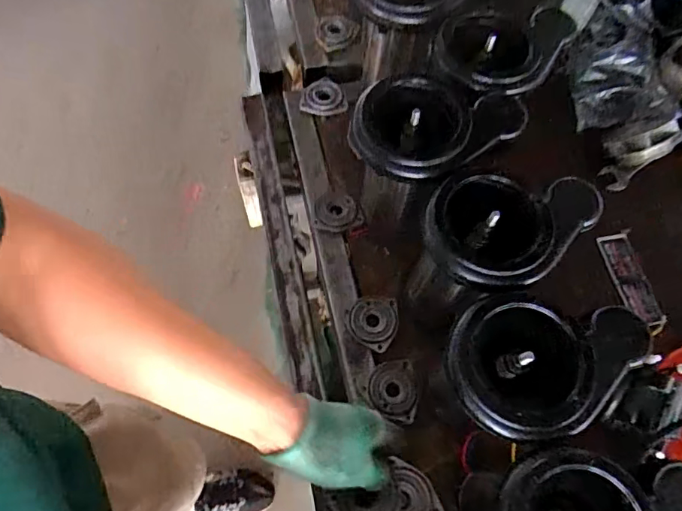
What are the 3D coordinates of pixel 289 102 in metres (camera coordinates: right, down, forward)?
(-0.075, -0.223, 0.724)

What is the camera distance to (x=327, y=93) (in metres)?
0.727

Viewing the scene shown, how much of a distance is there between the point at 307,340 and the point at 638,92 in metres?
0.556

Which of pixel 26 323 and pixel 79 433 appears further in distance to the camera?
pixel 79 433

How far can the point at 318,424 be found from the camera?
41.0cm

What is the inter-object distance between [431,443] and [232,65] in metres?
1.653

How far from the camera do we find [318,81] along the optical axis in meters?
0.735

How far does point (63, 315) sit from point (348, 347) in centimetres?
31.6

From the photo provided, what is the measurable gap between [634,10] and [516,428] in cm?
64.3

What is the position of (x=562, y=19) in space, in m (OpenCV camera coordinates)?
(0.256, -0.273, 0.575)

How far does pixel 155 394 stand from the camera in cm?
39.5

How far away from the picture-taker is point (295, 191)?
2.740 feet

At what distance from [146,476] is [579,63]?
77.1 cm

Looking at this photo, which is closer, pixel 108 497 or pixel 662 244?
pixel 108 497

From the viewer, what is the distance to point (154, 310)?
1.255 feet

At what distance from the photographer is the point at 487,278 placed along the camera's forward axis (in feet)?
1.416

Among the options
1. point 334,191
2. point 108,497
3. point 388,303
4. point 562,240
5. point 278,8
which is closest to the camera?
point 562,240

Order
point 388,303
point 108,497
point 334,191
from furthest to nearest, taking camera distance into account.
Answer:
point 334,191 → point 388,303 → point 108,497

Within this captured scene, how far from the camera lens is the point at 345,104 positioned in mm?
720

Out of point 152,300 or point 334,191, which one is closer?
point 152,300

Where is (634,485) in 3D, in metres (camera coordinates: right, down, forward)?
(0.217, 0.170, 0.368)

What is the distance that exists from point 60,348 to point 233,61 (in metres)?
1.666

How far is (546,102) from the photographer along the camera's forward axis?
2.576 feet
